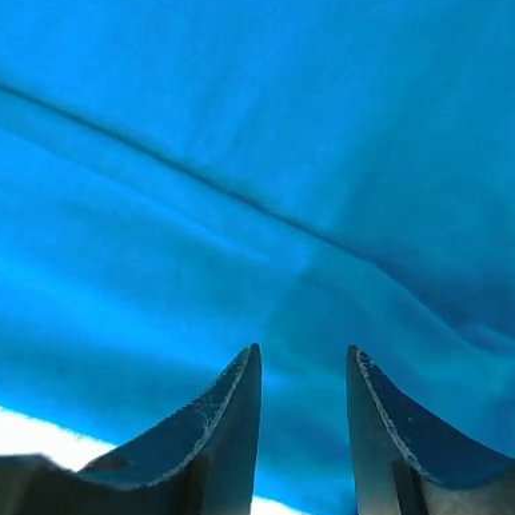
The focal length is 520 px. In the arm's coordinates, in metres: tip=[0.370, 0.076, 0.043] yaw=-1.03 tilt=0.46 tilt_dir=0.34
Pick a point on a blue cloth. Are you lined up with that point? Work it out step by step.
Blue cloth: pixel (154, 172)
Going straight down, the gripper lands at: (297, 327)
Offset right in the image ≈ -0.040 m
Offset up in the image ≈ 0.051 m
Image right, in the arm's axes = (cos(yaw), sin(yaw)) = (cos(-1.03), sin(-1.03)) = (0.515, -0.857)
Image up, in the arm's axes = (-sin(yaw), cos(yaw)) = (0.857, 0.515)
Move = offset right × image right + offset up × image up = -0.040 × (0.515, -0.857) + 0.051 × (0.857, 0.515) = (0.023, 0.061) m
Goal = tip + move = (0.370, 0.076) + (0.023, 0.061) = (0.393, 0.137) m
Length of the move = √(0.023² + 0.061²) = 0.065 m
Lined up (within 0.02 m)? 0.065 ≥ 0.02, so no
